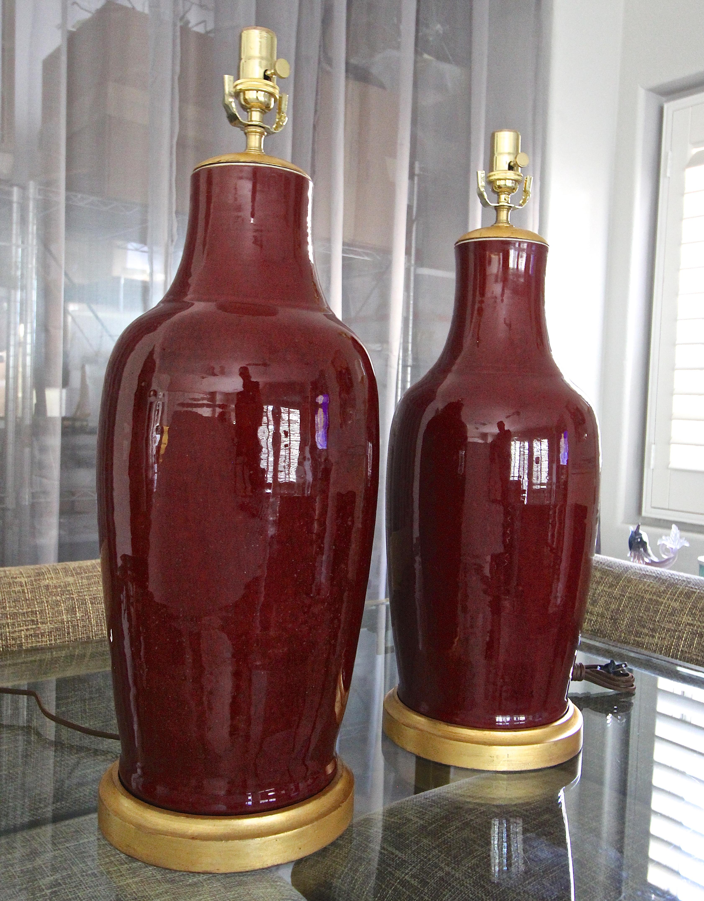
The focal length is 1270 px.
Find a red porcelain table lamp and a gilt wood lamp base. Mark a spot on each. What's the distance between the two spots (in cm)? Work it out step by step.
Red porcelain table lamp: at (236, 526), depth ≈ 99.1 cm
Gilt wood lamp base: at (223, 832), depth ≈ 101.9 cm
Gap in the image plane ≈ 24.6 cm
Depth gap = 101.9 - 99.1 = 2.8 cm
Total distance = √(gap in the image plane² + depth gap²) = √(24.6² + 2.8²) = 24.8 cm
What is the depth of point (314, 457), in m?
0.997
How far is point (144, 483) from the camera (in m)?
0.997
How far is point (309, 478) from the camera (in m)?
0.999
